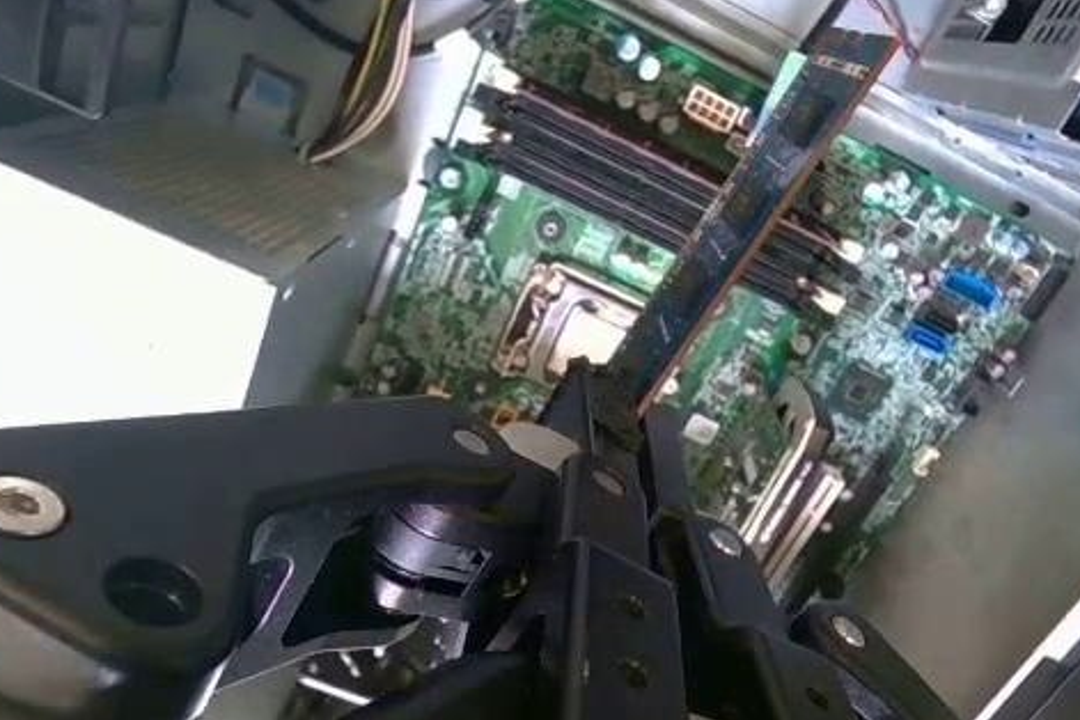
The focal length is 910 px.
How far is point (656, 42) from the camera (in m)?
0.328
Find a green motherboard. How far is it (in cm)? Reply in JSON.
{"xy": [544, 216], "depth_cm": 36.0}
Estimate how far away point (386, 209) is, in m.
0.339
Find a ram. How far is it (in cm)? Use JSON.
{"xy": [755, 207], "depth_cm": 15.0}
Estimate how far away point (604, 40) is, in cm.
32.9
